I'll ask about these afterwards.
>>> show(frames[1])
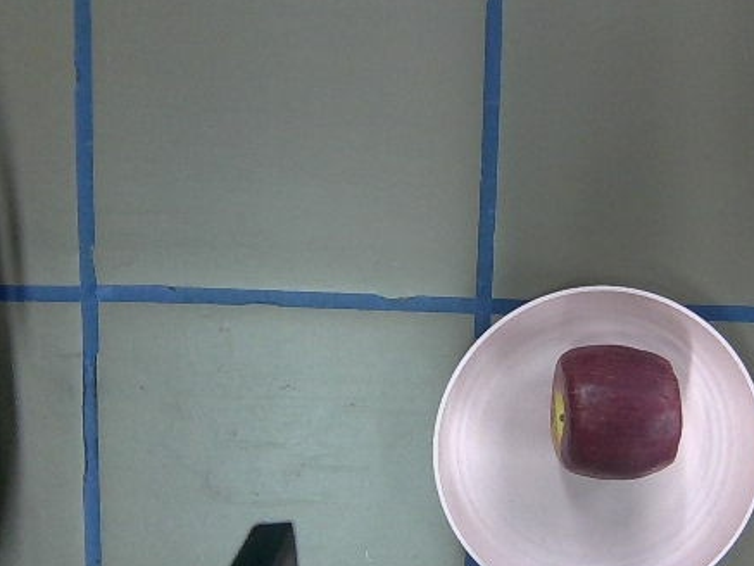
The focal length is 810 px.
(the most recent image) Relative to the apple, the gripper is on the left.
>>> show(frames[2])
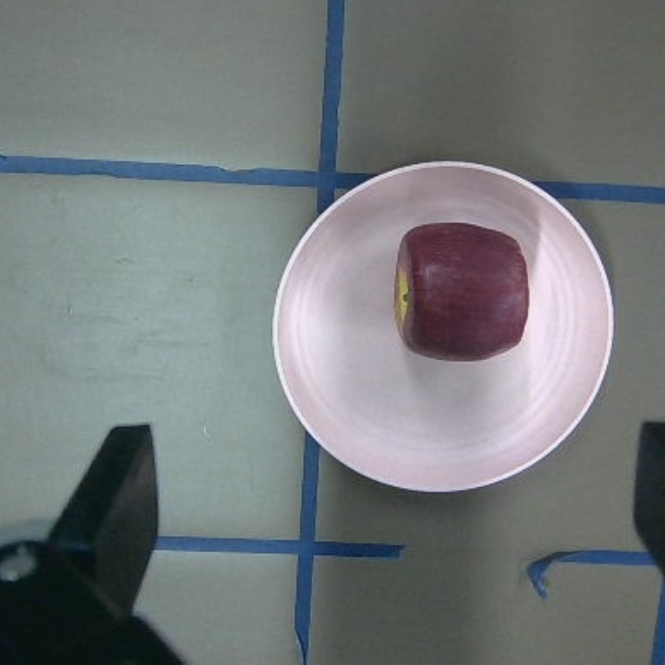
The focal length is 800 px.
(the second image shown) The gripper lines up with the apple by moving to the right.
